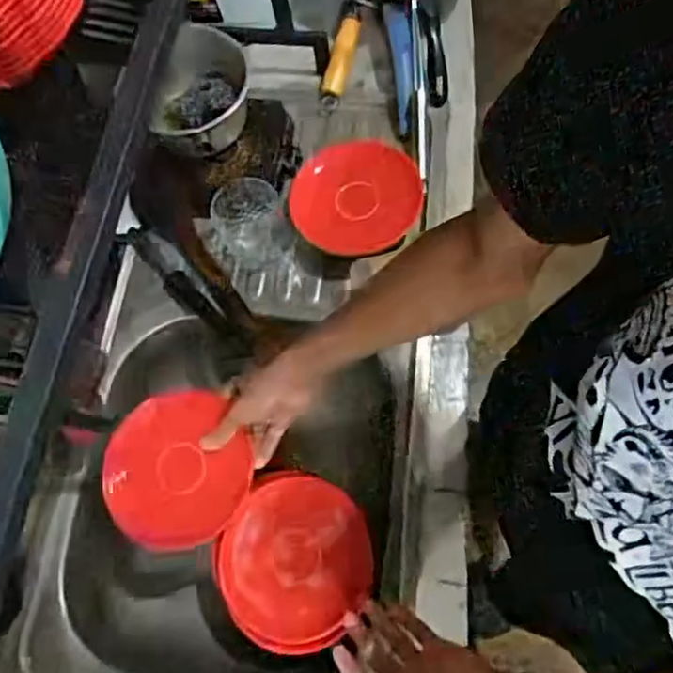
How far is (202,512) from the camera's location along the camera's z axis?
2.446ft

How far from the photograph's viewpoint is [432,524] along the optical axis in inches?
28.58

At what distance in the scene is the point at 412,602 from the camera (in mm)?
696

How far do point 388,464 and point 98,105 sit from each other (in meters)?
0.498

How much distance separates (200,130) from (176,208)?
0.099 metres

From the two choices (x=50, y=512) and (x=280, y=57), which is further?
(x=280, y=57)

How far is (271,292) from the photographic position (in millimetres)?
856

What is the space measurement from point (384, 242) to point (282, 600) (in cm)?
39.8

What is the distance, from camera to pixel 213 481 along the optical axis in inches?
29.57

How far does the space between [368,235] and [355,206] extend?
0.044 m

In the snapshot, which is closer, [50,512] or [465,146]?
[50,512]

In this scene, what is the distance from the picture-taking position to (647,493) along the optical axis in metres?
0.389

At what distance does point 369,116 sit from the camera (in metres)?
0.891

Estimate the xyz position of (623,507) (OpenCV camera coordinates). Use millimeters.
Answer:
(168, 98, 402)

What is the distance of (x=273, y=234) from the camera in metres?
0.853

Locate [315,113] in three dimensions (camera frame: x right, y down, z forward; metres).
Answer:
(-0.029, -0.301, 0.879)

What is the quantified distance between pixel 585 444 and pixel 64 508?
57.1cm

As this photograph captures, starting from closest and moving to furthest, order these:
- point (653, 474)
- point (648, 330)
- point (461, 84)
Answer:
point (648, 330), point (653, 474), point (461, 84)

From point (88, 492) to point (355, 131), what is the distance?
55.6 centimetres

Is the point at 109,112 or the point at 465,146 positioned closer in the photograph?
the point at 109,112

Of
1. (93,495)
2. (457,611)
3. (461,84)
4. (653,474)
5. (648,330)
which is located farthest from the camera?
(461,84)

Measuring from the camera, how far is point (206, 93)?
0.834 metres

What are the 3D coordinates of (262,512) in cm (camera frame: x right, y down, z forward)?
(-8.0, 18.8, 76.0)
